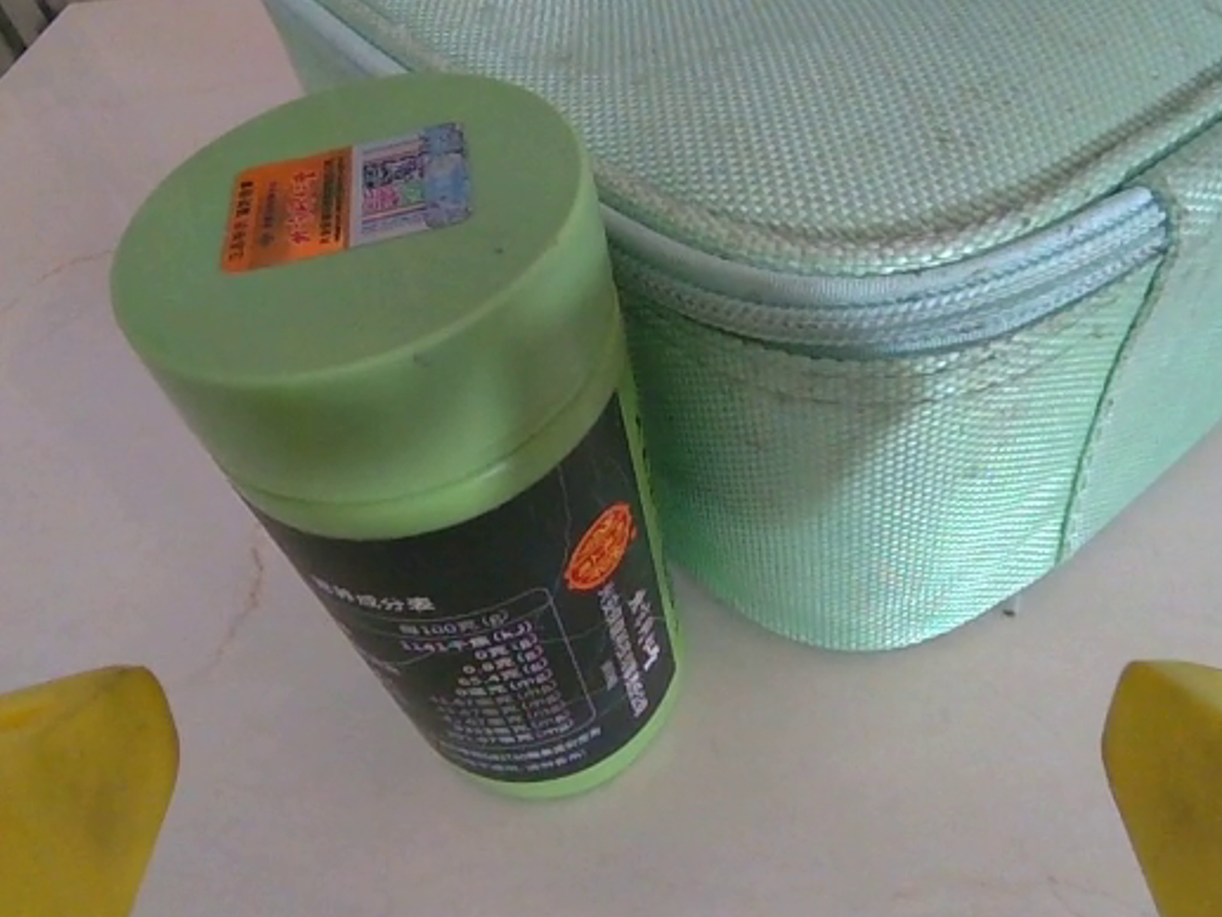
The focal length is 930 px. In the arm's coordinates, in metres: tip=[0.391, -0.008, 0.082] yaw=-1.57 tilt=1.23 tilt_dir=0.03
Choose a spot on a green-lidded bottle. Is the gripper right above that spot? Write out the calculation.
Green-lidded bottle: pixel (395, 443)
Spot straight below the gripper: (684, 906)
Gap right in the image ~ -0.020 m
Gap up in the image ~ 0.016 m
Image right, in the arm's axes = (cos(yaw), sin(yaw)) = (cos(-1.57), sin(-1.57)) = (0.001, -1.000)
Image up, in the arm's axes = (-sin(yaw), cos(yaw)) = (1.000, 0.001)
Move = gap right * image right + gap up * image up = -0.020 * (0.001, -1.000) + 0.016 * (1.000, 0.001) = (0.016, 0.020) m
Target = tip + move = (0.391, -0.008) + (0.016, 0.020) = (0.407, 0.012) m
Length of the move = sqrt(0.016**2 + 0.020**2) = 0.026 m
Lined up (within 0.02 m)? 0.026 >= 0.02, so no
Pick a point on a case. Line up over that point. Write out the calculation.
Case: pixel (856, 157)
Spot straight below the gripper: (684, 906)
Gap right in the image ~ 0.030 m
Gap up in the image ~ 0.054 m
Image right, in the arm's axes = (cos(yaw), sin(yaw)) = (cos(-1.57), sin(-1.57)) = (0.001, -1.000)
Image up, in the arm's axes = (-sin(yaw), cos(yaw)) = (1.000, 0.001)
Move = gap right * image right + gap up * image up = 0.030 * (0.001, -1.000) + 0.054 * (1.000, 0.001) = (0.054, -0.030) m
Target = tip + move = (0.391, -0.008) + (0.054, -0.030) = (0.445, -0.038) m
Length of the move = sqrt(0.054**2 + (-0.030)**2) = 0.062 m
Lined up already (within 0.02 m)? 0.062 >= 0.02, so no
